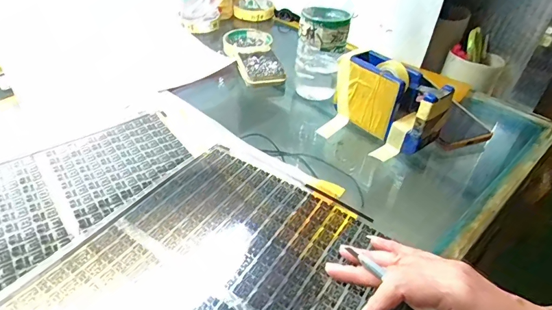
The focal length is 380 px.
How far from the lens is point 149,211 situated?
1.142 ft

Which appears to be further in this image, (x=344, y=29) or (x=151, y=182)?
(x=344, y=29)

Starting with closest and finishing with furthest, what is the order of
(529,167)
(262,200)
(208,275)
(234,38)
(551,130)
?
1. (208,275)
2. (262,200)
3. (529,167)
4. (551,130)
5. (234,38)

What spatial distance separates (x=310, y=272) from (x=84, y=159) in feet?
0.89

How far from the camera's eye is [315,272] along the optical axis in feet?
1.05

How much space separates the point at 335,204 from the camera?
0.38 m

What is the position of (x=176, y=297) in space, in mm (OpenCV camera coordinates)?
(-76, 109, 289)

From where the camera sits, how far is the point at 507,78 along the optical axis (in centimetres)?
65.3

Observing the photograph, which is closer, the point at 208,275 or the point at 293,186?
the point at 208,275

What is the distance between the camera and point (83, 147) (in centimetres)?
42.5

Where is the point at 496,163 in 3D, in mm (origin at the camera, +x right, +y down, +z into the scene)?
(335, 13, 592)

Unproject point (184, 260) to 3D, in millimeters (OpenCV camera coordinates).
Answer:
(-76, 87, 314)

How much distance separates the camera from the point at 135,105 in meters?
0.50

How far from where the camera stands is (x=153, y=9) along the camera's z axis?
0.73 meters

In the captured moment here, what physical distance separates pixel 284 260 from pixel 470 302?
0.458ft

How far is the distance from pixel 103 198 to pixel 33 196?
68 millimetres

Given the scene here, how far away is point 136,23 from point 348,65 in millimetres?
447

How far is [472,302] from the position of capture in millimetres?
263

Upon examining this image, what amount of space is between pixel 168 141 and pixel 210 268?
186mm

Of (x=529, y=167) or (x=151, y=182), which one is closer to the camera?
(x=151, y=182)

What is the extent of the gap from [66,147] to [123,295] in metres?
0.22

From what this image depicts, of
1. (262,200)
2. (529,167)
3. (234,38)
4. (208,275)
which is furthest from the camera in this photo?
(234,38)

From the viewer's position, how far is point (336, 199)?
1.256 ft
